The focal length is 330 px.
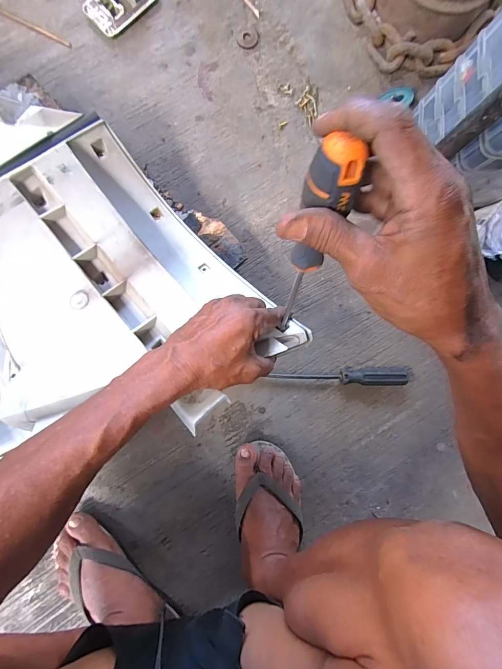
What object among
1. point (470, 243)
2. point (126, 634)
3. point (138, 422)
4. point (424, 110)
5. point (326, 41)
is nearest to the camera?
point (470, 243)

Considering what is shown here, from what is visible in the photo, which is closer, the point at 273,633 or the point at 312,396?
the point at 273,633

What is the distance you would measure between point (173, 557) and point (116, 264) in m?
0.448

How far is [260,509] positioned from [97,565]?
238 mm

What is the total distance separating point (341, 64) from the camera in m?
0.520

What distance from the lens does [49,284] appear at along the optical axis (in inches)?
15.54

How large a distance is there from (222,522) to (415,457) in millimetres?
330

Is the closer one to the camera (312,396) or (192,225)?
(192,225)

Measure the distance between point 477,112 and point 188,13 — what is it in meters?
0.477

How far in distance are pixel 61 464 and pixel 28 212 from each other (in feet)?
0.968

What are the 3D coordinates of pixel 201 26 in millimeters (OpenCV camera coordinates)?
(-79, -490, 533)

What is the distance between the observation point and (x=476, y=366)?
0.673 ft

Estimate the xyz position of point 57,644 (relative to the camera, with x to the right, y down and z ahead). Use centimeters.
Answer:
(-20.6, 33.0, 35.5)

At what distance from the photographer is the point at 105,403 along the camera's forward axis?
281 mm

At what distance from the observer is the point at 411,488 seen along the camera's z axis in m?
0.548

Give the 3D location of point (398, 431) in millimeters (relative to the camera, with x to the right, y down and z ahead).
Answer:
(244, 160, 552)

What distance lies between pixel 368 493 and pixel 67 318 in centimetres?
51.5

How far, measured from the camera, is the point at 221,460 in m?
0.533

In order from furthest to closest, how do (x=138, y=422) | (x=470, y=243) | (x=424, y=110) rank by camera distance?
(x=424, y=110) → (x=138, y=422) → (x=470, y=243)

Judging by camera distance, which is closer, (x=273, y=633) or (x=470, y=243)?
(x=470, y=243)

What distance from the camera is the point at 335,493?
54.1 cm

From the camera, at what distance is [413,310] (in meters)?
0.195

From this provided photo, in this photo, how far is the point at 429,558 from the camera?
0.178 metres
